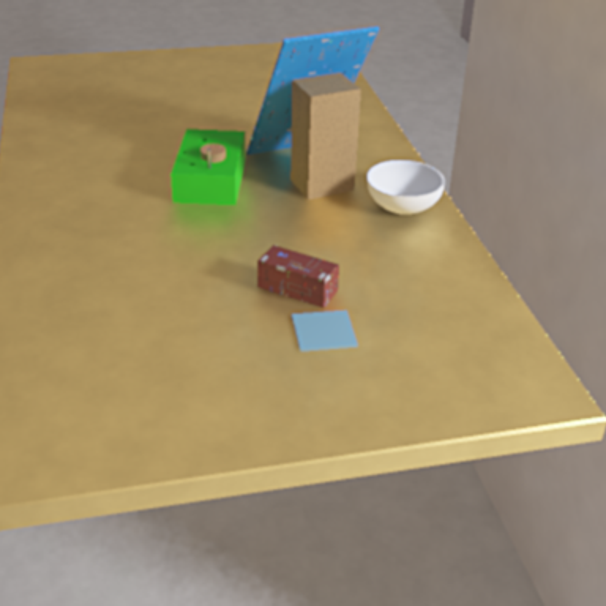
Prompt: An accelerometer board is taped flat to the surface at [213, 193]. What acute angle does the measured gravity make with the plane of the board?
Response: 0 degrees

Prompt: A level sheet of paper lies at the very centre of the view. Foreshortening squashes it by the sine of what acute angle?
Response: 36 degrees

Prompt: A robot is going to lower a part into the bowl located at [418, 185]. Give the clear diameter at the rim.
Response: 0.094 meters

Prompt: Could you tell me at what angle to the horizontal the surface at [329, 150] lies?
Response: 90 degrees

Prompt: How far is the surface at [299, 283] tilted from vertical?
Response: 1 degree

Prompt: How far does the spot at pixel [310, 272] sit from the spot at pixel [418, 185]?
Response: 0.287 meters

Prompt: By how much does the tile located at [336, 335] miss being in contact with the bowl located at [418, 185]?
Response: 0.205 meters

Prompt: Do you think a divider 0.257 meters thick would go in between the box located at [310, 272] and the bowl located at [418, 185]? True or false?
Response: false

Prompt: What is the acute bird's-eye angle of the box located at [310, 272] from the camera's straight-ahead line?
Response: 64 degrees

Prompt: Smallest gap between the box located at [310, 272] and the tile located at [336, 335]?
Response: 0.010 meters

